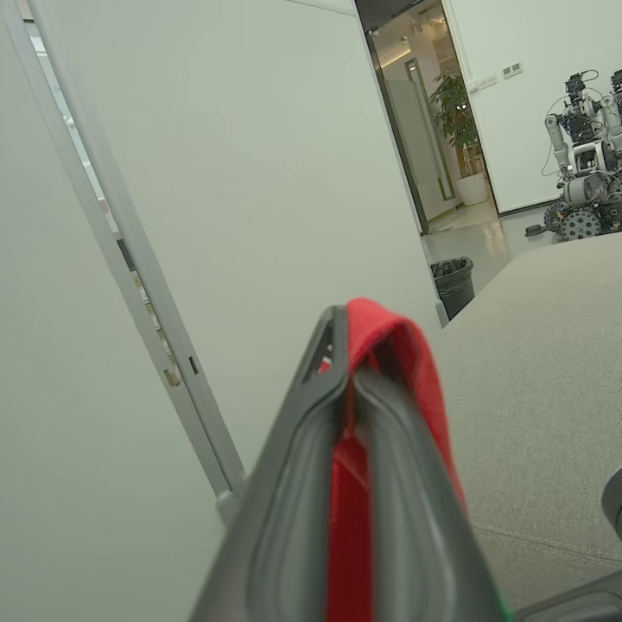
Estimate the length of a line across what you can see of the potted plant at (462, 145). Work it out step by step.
True span ≈ 139.8 cm
Edge pixels: (441, 73), (480, 202)
Span in pixels = √((480 − 441)² + (202 − 73)²) = 135 px
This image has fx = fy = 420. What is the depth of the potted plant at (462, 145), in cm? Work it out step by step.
Distance = focal length × true span ÷ span in pixels = 420 × 139.8 ÷ 135 = 434.9 cm
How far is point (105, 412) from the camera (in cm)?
67.2
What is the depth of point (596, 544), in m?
0.362
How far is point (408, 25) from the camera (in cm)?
452.6
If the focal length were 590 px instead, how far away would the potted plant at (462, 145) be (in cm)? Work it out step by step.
Distance = focal length × true span ÷ span in pixels = 590 × 139.8 ÷ 135 = 611.0 cm
